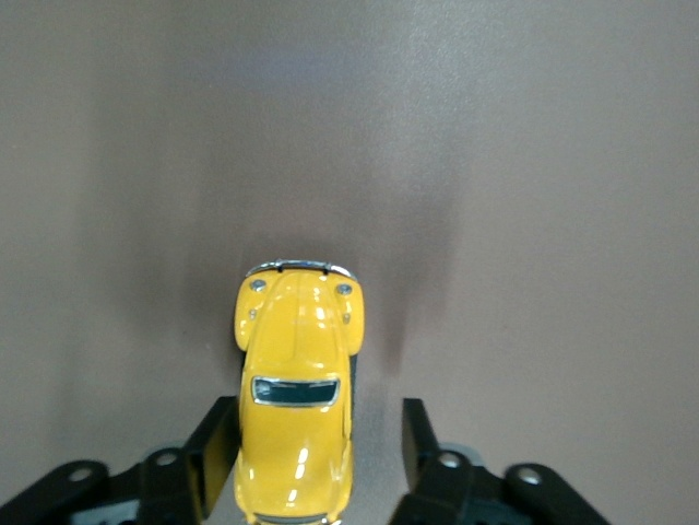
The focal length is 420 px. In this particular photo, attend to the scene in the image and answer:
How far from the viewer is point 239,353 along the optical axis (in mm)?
169

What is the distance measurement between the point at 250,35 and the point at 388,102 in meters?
0.056

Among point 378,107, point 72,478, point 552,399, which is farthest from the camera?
point 552,399

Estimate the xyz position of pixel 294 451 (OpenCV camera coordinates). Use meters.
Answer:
(-0.019, 0.060, 0.136)

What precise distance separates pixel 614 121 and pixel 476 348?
4.23 inches

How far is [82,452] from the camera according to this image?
0.168m

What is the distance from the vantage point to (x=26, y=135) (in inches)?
5.93

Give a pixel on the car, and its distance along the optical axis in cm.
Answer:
(296,409), 13.5 cm

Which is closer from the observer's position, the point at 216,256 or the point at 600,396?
the point at 216,256

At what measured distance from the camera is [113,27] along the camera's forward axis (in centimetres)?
14.8

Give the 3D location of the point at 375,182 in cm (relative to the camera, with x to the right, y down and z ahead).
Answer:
(0.9, -3.2, 16.4)

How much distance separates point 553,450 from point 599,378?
0.124 ft

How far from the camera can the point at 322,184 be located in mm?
162

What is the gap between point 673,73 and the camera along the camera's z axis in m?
0.169

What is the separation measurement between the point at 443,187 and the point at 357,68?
5.6cm

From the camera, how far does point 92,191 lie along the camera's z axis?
0.509ft

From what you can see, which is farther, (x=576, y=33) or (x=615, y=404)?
(x=615, y=404)

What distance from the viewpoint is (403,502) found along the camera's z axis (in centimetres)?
9.0
